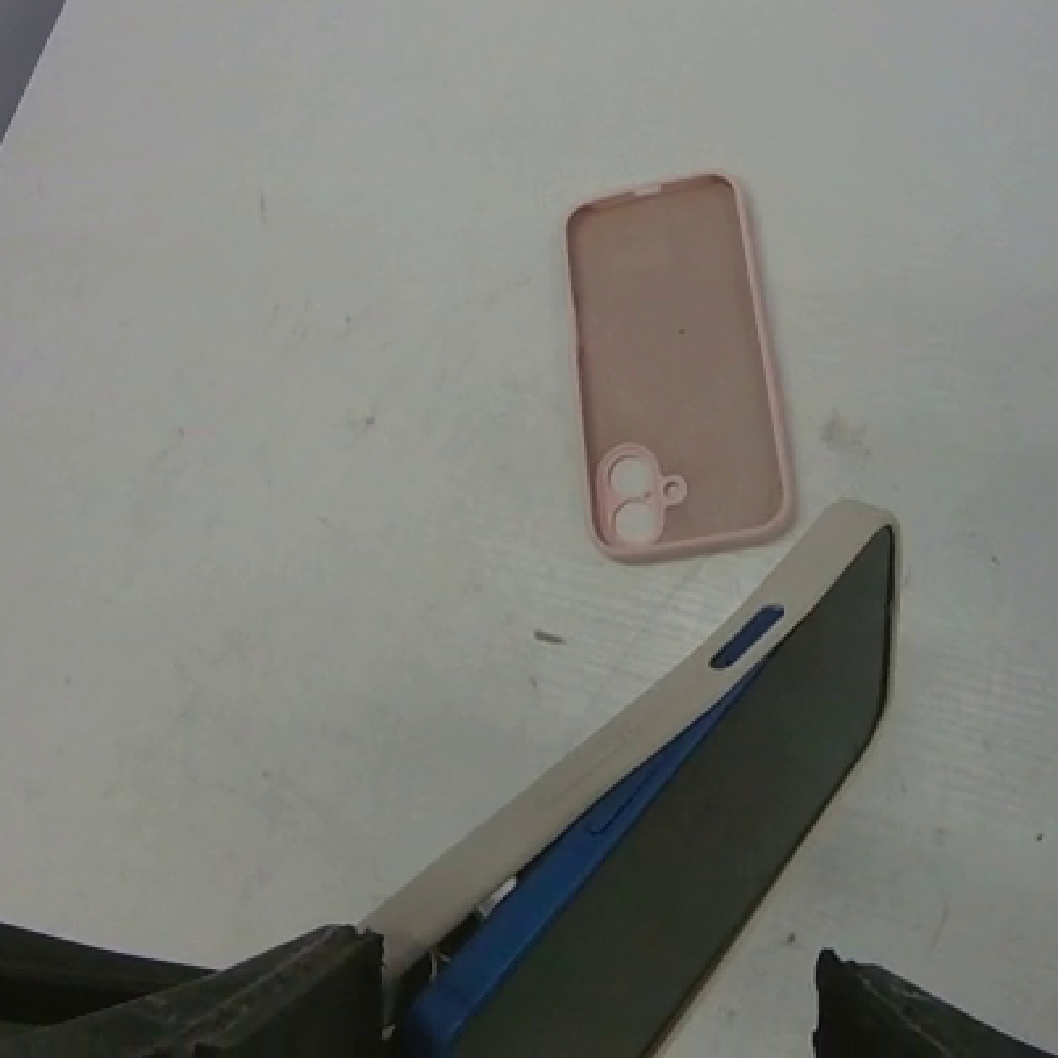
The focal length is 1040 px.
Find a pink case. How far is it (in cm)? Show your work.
Position in the image: (680, 406)
Edge pixels: (645, 188), (697, 550)
Apparent span = √((697 − 645)² + (550 − 188)²) = 366 px
True span ≈ 12.9 cm
Distance from the camera = focal length × true span ÷ apparent span = 1040 × 12.9 ÷ 366 = 36.7 cm
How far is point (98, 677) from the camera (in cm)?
41.6
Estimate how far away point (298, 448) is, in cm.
40.1
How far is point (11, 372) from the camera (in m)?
0.451
